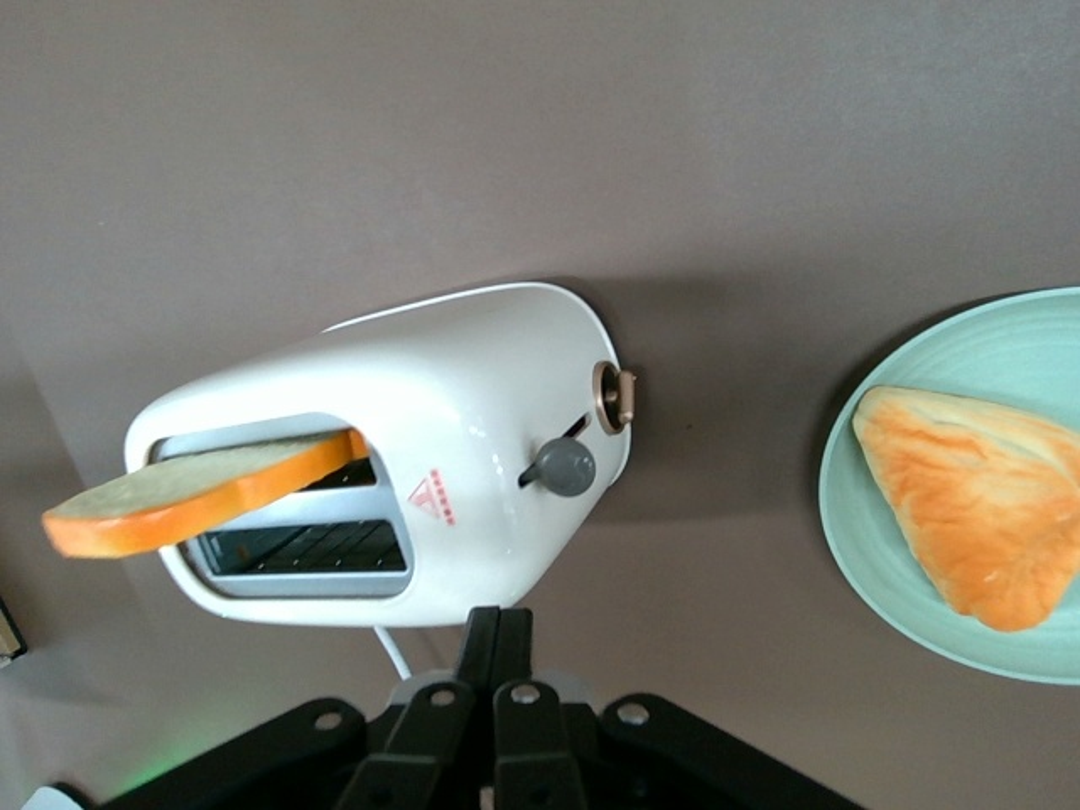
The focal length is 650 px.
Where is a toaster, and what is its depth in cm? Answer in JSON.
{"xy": [485, 397], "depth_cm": 25.2}
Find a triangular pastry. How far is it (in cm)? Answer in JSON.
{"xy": [976, 476], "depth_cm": 28.3}
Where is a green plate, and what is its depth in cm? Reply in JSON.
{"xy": [1009, 350], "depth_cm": 29.5}
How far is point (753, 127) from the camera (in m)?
0.31
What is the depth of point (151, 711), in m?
0.72
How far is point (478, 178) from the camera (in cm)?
37.5
